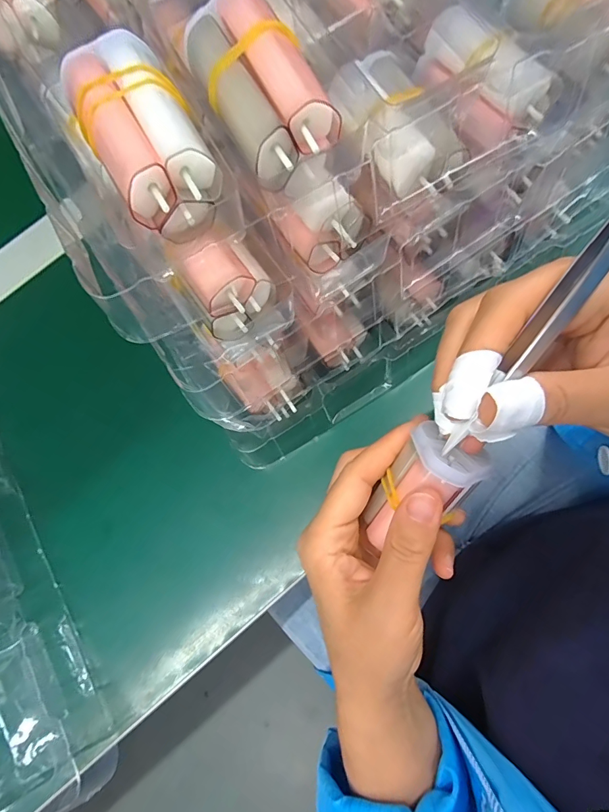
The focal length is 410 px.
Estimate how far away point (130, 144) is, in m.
0.138
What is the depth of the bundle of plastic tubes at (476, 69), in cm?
18.5
